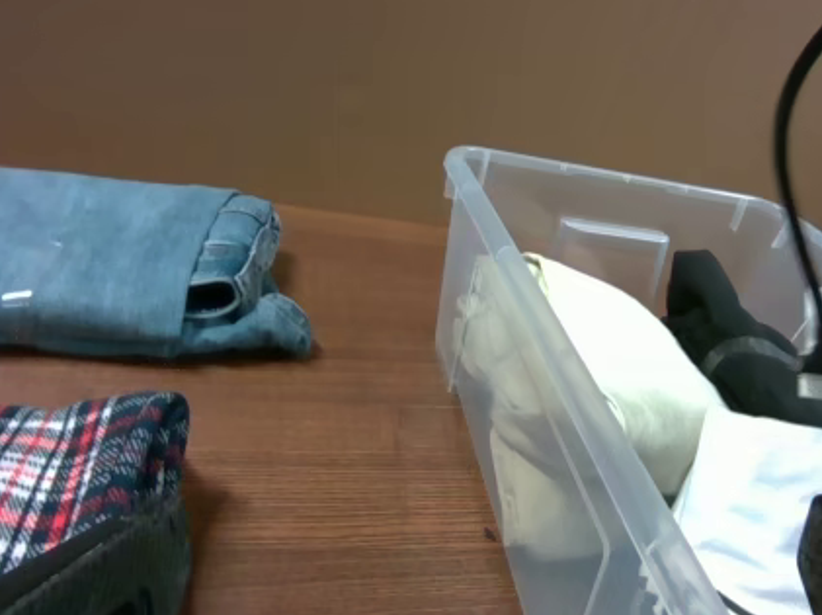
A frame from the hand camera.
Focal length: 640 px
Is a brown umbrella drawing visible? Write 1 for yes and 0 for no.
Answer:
0
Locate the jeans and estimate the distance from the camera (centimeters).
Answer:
(69, 260), 35.7 centimeters
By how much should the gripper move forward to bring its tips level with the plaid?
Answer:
~9.8 centimeters
